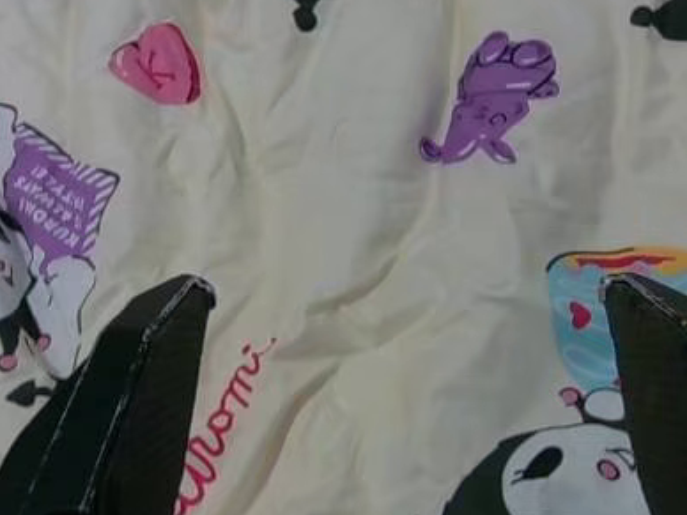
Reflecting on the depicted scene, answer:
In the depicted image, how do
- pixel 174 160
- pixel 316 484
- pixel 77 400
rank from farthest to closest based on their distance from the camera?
pixel 174 160 → pixel 316 484 → pixel 77 400

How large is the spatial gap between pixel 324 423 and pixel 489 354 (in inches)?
3.73

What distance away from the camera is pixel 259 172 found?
0.496 meters

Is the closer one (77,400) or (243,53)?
(77,400)

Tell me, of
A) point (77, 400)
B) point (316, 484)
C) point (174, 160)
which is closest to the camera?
point (77, 400)

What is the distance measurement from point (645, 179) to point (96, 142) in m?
0.362

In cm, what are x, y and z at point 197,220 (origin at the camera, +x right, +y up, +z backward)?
(-9.5, 2.4, -47.8)

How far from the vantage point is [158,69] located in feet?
1.721

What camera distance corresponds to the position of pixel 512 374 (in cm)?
36.5

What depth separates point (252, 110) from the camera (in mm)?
516

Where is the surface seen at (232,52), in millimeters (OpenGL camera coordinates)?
(-82, 152, -537)

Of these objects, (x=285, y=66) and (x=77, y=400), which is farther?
(x=285, y=66)

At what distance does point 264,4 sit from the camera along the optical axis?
21.43 inches

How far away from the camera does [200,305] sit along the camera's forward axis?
11.1 cm

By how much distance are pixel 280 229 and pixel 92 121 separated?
0.527ft

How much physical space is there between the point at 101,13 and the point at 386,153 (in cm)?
24.4

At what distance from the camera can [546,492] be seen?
0.331 meters

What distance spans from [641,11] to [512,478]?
334 millimetres

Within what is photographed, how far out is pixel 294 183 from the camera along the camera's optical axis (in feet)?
1.591

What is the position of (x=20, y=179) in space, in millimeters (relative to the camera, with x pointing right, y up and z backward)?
(-226, 55, -512)

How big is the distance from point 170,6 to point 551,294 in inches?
14.03

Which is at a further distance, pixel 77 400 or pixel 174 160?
pixel 174 160

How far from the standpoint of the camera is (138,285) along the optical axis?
18.06 inches
